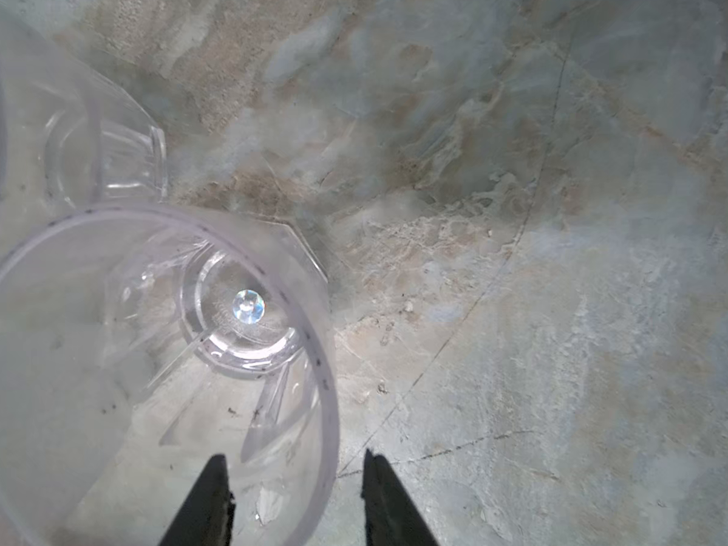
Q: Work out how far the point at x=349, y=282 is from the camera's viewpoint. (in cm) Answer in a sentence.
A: The camera sees the point at x=349, y=282 at a depth of 16.6 cm.
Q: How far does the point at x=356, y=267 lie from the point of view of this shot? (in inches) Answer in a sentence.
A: Measured from the camera, the point at x=356, y=267 is 6.5 in away.
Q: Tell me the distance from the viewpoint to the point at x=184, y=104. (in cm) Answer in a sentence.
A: In this image, the depth of the point at x=184, y=104 is roughly 15.7 cm.
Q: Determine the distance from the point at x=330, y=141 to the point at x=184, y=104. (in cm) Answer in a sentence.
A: In the real scene, the point at x=330, y=141 and the point at x=184, y=104 are separated by 6.3 cm, point to point.
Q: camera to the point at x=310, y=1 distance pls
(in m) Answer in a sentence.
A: From where the picture was taken, the point at x=310, y=1 is about 0.152 m away.
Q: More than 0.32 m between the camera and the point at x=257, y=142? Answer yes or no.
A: No
